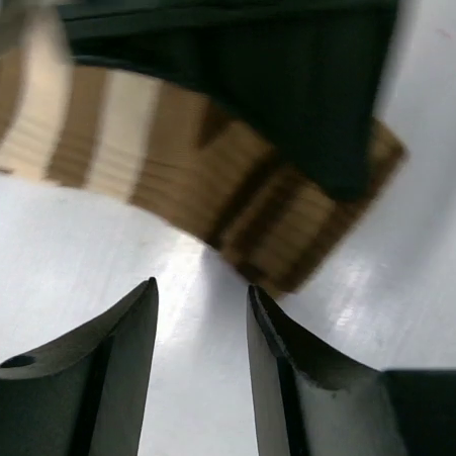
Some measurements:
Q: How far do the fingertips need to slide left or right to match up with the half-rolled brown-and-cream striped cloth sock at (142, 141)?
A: Left: 33 millimetres
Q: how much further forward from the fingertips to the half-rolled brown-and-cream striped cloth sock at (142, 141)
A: 82 millimetres
